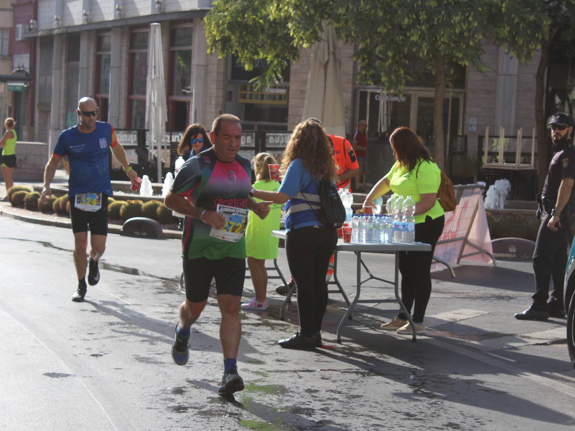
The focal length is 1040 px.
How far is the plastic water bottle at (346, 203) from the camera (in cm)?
1074.2
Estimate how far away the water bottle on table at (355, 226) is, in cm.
927.0
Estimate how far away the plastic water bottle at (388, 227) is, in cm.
913.3
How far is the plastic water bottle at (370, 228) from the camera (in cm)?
914.1
